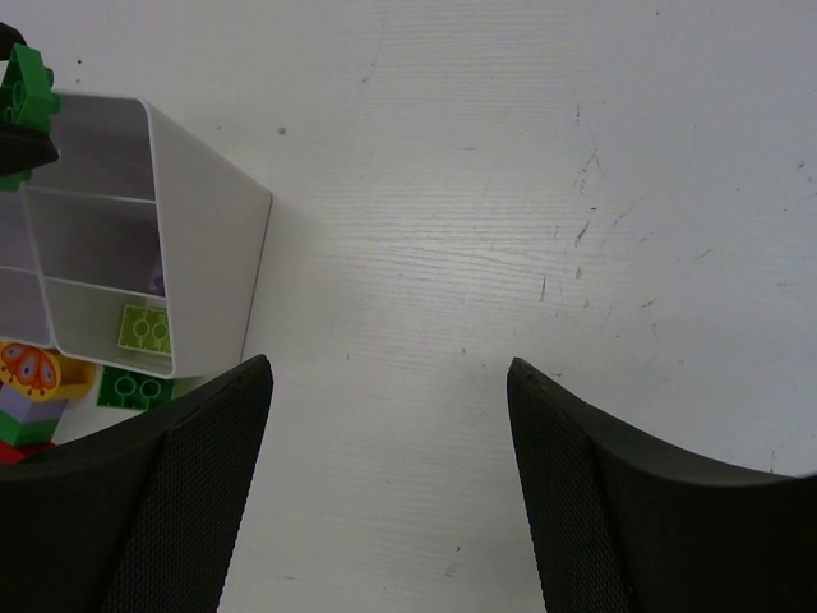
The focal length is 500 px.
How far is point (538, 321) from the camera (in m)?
0.33
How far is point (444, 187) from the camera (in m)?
0.35
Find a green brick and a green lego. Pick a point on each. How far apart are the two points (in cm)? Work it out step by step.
Green brick: pixel (15, 433), depth ≈ 37.4 cm
Green lego: pixel (143, 332), depth ≈ 36.5 cm
Difference in the image plane ≈ 12.8 cm
Depth difference = 37.4 − 36.5 = 0.9 cm
Distance = √(difference in the image plane² + depth difference²) = √(12.8² + 0.9²) = 12.8 cm
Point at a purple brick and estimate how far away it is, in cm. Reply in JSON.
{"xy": [15, 405], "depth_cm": 37.7}
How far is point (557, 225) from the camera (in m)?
0.33
